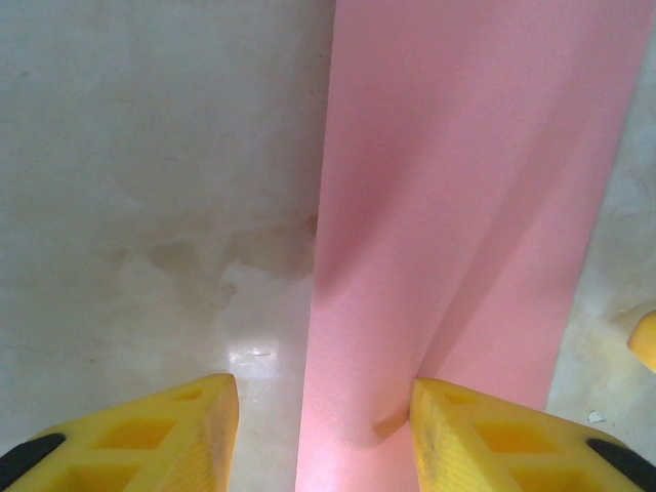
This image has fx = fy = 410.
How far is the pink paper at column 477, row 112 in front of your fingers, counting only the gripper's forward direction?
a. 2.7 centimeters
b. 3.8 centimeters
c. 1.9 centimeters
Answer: b.
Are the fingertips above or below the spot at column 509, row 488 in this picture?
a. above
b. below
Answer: a.
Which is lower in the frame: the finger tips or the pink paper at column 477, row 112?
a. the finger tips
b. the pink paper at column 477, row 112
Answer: a.
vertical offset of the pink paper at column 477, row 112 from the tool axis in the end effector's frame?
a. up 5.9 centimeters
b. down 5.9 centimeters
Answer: a.
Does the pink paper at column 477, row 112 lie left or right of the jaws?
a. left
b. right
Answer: b.
